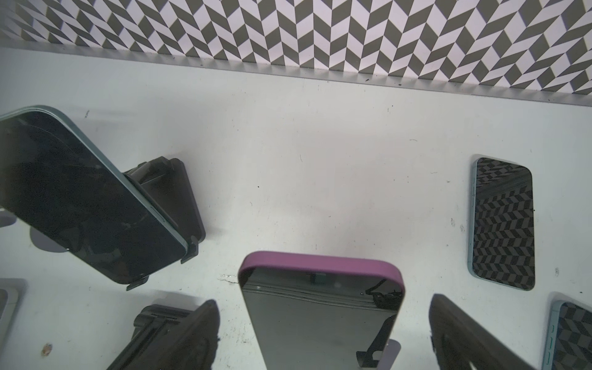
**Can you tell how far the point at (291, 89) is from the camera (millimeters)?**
329 mm, roughly.

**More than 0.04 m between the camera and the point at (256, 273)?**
yes

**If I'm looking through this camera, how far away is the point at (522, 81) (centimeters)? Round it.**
Close to 32 cm.

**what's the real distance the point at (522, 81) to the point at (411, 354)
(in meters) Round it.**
Looks like 0.41 m.

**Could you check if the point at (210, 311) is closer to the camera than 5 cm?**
no

